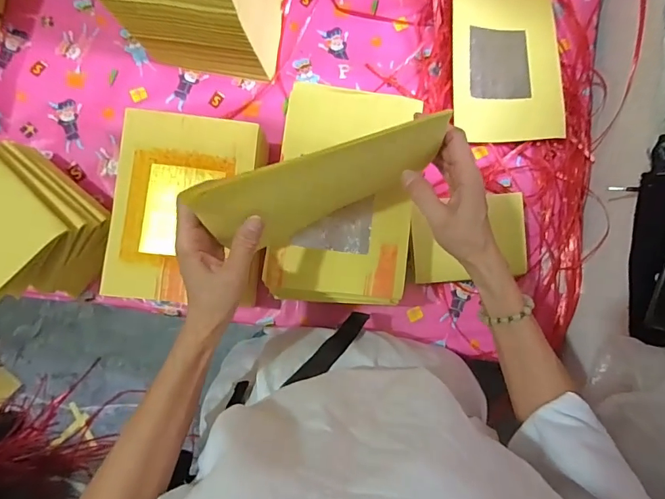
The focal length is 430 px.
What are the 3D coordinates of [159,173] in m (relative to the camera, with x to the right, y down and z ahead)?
(-0.208, -0.091, 0.548)

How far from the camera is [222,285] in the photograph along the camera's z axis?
0.38m

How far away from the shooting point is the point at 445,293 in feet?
1.99

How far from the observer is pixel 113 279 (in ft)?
1.75

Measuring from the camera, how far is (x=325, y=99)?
50.8cm

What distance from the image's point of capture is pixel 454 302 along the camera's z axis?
61.0cm

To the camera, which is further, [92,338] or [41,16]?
[92,338]

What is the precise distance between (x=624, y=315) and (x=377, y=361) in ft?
0.96

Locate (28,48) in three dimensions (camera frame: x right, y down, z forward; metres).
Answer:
(-0.420, -0.279, 0.651)

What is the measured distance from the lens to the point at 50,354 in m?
1.36

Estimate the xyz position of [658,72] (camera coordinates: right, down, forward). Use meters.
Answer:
(0.401, -0.217, 0.507)

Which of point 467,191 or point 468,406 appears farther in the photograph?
point 468,406

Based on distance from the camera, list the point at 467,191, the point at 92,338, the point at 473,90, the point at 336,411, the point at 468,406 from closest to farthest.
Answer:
the point at 336,411, the point at 467,191, the point at 468,406, the point at 473,90, the point at 92,338

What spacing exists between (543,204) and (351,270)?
1.055 ft

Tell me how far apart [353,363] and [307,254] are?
13.1 centimetres

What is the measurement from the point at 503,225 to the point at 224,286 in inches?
15.21

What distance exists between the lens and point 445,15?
619 mm

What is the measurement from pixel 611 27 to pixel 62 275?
2.784 ft

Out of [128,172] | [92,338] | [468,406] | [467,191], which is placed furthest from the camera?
[92,338]

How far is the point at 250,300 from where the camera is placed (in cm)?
62.3

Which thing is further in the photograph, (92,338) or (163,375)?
(92,338)

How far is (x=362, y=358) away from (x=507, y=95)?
432 mm

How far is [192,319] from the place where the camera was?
39.4 centimetres
